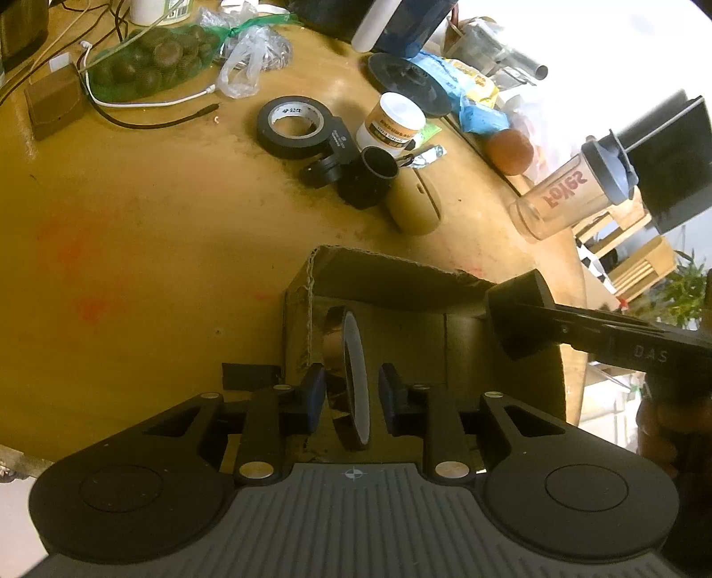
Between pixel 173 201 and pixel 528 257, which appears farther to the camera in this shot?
pixel 528 257

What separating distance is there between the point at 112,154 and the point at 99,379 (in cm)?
18.8

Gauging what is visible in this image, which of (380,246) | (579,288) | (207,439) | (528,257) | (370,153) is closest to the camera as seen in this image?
(207,439)

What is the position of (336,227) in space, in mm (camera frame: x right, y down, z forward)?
(-15, -62, 290)

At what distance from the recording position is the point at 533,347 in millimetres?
193

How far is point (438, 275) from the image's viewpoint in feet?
0.732

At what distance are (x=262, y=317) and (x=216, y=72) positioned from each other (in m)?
0.288

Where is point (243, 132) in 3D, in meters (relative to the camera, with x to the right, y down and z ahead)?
(-0.105, -0.159, 0.279)

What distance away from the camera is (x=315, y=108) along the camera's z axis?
0.947 ft

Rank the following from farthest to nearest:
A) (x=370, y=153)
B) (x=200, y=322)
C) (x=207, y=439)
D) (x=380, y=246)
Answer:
(x=380, y=246), (x=370, y=153), (x=200, y=322), (x=207, y=439)

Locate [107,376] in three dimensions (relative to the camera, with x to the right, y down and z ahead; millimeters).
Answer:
(-162, 53, 170)

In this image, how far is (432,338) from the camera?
0.953 feet

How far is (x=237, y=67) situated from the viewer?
11.08 inches

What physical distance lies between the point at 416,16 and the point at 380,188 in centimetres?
37.3

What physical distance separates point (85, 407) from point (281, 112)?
30.6 centimetres

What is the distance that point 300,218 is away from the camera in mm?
277

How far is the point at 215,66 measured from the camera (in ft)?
0.951

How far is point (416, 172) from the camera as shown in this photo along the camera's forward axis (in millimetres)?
307

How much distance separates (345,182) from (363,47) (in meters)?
0.261

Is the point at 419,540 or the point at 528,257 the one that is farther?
the point at 528,257

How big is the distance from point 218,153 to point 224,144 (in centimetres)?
1.3

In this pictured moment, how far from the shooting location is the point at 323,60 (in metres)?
0.383

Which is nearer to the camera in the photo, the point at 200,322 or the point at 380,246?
the point at 200,322
